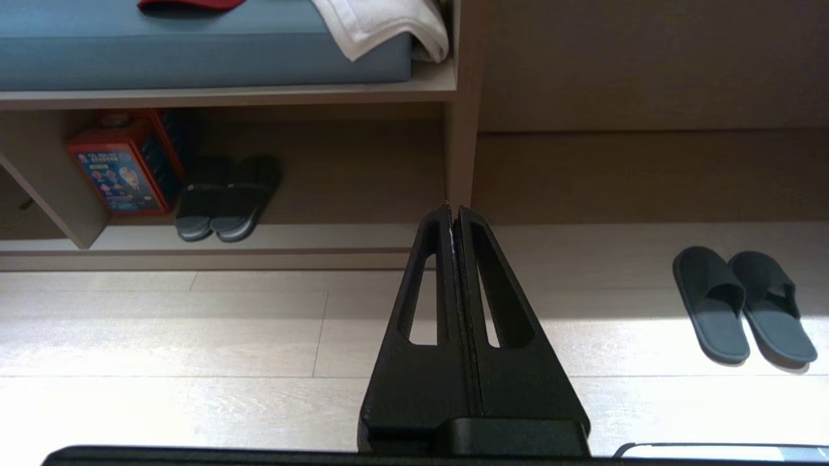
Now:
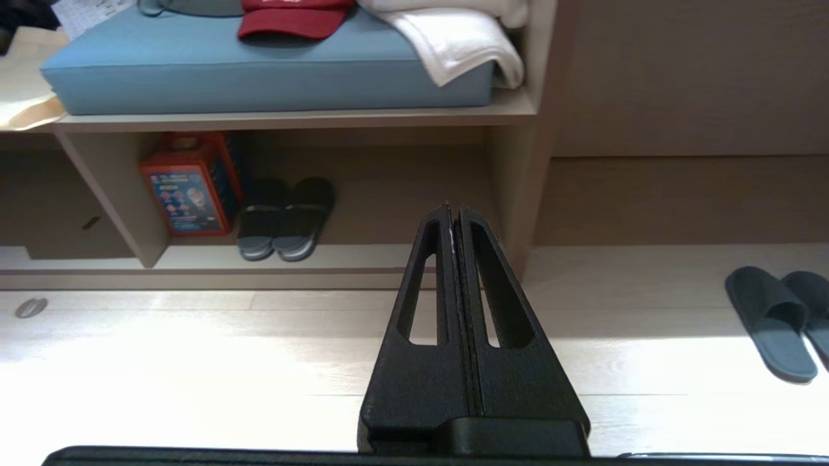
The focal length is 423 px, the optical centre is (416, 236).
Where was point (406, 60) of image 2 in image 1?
[315, 32]
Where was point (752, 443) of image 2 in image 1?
[674, 425]
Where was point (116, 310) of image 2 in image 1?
[54, 292]
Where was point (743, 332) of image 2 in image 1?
[685, 314]
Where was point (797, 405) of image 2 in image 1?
[725, 386]
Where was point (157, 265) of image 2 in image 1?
[93, 246]
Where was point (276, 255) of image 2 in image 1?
[214, 235]
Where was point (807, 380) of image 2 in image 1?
[739, 362]
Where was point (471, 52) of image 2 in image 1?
[381, 24]
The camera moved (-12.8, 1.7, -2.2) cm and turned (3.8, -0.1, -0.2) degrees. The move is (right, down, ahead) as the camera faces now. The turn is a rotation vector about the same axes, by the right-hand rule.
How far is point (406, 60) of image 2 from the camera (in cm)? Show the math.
Same point in image 1: (315, 32)
Lens distortion: small
Corrected for the turn = (315, 32) rotated by (-3.8, 0.1, 0.2) degrees = (319, 65)
Disparity in x = 319 − 406 = -87 px
Pixels from centre = 319 − 416 = -97 px
Depth = (focal length × move right − pixels from centre × move ahead) / disparity = (423 × (-12.8) − (-97) × (-2.2)) / (-87) = (-5414.4 − 213.4) / (-87) = -5627.8 / (-87) = 64.7 cm
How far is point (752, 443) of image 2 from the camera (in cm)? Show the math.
Same point in image 1: (674, 425)
Lens distortion: small
Corrected for the turn = (674, 425) rotated by (-3.8, 0.1, 0.2) degrees = (683, 461)
Disparity in x = 683 − 752 = -69 px
Pixels from centre = 683 − 416 = 267 px
Depth = (focal length × move right − pixels from centre × move ahead) / disparity = (423 × (-12.8) − 267 × (-2.2)) / (-69) = (-5414.4 − (-587.4)) / (-69) = -4827 / (-69) = 70.0 cm
